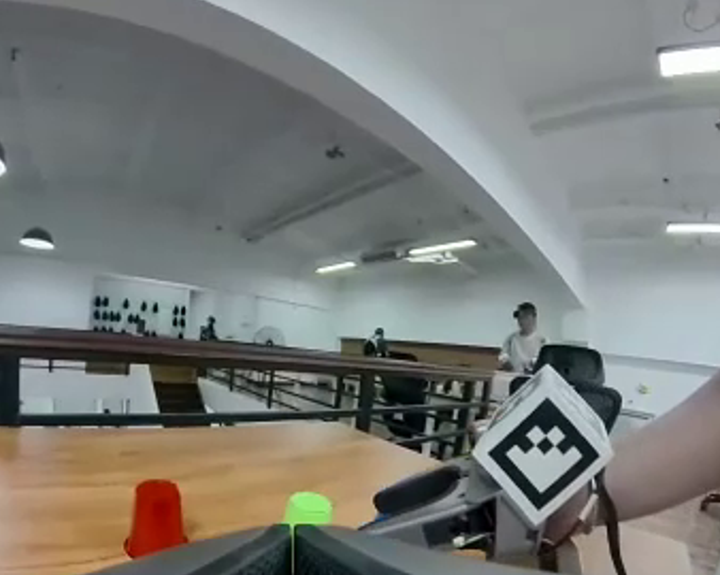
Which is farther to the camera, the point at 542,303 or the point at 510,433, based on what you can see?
the point at 542,303

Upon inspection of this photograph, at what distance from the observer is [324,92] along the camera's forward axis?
54.11 inches

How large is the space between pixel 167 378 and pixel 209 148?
14.468ft

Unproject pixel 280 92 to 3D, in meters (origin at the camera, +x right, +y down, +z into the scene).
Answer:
(-0.695, -1.943, 3.015)

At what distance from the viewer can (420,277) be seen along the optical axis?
6042 mm

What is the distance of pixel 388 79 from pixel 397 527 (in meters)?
1.777

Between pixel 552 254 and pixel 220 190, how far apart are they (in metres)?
4.556

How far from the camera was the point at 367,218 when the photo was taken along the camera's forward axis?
5.492 metres

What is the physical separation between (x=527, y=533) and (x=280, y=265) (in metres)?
6.016

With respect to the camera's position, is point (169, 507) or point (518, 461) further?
point (169, 507)

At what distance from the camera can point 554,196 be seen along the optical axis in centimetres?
373.0

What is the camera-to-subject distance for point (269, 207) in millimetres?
5441

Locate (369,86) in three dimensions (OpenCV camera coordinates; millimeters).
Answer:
(67, -882, 1384)

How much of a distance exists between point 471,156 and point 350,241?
4.233m

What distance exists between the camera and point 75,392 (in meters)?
4.038

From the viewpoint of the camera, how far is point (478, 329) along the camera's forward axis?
5.317m

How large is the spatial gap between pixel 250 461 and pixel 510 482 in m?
0.543

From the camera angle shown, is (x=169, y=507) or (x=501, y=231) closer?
(x=169, y=507)

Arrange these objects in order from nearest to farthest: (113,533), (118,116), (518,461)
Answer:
(518,461) → (113,533) → (118,116)

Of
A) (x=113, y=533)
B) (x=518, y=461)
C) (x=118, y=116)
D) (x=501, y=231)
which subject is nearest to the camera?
(x=518, y=461)

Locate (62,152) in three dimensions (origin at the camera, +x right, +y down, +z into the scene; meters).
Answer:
(-3.847, -2.150, 3.292)

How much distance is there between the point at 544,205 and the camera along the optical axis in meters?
3.301

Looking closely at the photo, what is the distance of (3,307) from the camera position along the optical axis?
3.443m
